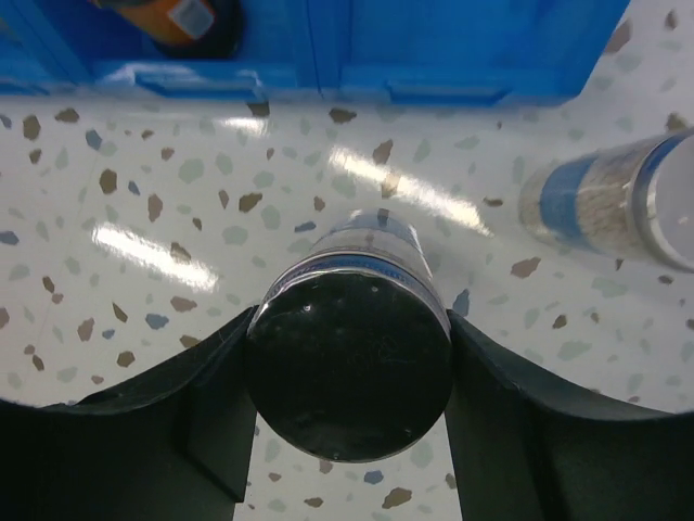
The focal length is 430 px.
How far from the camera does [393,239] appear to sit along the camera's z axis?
0.553ft

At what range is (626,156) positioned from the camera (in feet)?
0.607

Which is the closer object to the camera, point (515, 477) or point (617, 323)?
point (515, 477)

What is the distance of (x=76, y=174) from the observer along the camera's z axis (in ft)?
1.063

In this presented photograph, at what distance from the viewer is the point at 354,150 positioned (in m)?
0.310

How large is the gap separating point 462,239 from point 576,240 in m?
0.089

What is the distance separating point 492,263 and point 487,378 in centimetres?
23.9

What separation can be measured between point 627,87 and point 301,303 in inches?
11.94

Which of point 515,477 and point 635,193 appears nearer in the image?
point 515,477

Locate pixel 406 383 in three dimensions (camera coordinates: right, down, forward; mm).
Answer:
(14, 31, 115)

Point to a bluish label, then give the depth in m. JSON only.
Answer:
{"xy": [374, 264], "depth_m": 0.119}

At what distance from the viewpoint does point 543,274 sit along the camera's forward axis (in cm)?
31.3

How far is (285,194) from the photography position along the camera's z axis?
1.040 feet

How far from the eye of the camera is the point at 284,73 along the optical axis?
9.94 inches

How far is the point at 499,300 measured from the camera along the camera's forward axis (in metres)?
0.317

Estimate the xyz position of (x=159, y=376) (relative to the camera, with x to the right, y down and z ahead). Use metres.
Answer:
(-0.040, 0.022, 0.087)

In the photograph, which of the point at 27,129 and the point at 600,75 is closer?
the point at 600,75

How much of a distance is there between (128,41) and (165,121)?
0.179ft
